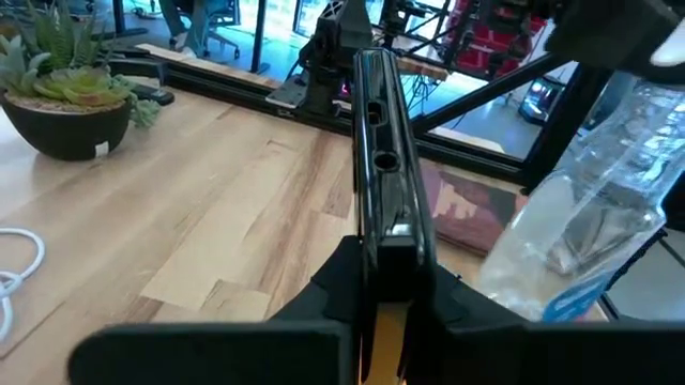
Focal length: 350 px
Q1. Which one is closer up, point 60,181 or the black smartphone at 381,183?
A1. The black smartphone at 381,183.

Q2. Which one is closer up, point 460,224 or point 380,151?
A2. Point 380,151.

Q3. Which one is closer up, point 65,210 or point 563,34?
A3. Point 563,34.

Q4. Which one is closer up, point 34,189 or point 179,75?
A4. Point 34,189.

